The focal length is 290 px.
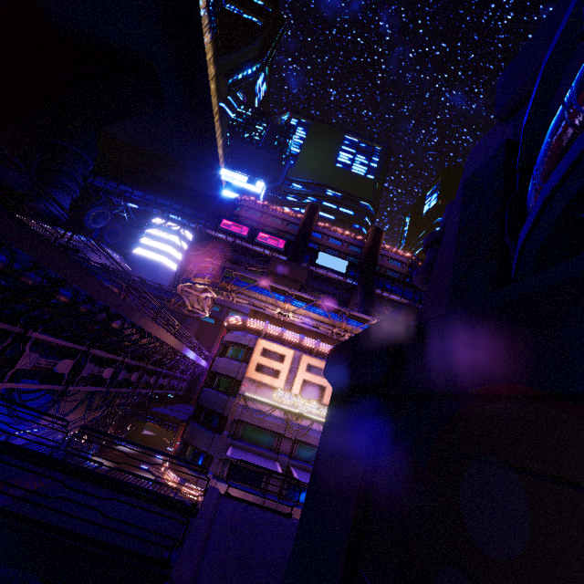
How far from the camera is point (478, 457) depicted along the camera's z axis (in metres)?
2.66

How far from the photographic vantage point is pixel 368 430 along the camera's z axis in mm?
4734

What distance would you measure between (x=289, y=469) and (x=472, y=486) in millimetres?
23270

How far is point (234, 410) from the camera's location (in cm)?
2444

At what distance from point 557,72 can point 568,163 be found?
1932 mm

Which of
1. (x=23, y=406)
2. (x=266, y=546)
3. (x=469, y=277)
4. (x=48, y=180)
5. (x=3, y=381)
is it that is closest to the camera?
(x=469, y=277)

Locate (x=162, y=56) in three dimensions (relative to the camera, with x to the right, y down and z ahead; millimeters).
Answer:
(-24293, -44379, 54938)

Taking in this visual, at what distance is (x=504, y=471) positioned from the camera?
2.38 metres

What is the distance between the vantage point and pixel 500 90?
8336 mm

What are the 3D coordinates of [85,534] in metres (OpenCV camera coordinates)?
(-4.99, 5.85, 7.05)

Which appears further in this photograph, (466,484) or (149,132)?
(149,132)

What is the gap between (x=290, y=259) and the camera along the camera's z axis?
182 ft

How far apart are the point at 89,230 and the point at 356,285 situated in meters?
60.2

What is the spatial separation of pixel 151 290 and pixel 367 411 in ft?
121

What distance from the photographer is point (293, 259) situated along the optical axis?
184ft

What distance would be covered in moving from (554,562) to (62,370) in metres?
19.2

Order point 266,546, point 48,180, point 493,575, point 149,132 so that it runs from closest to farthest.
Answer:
point 493,575 < point 266,546 < point 48,180 < point 149,132

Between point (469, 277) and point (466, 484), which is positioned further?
point (469, 277)

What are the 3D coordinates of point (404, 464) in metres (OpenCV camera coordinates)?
(1.44, 2.20, 3.72)

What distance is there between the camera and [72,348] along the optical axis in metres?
16.0

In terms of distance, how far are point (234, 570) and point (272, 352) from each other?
63.0ft

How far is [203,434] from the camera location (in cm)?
2408
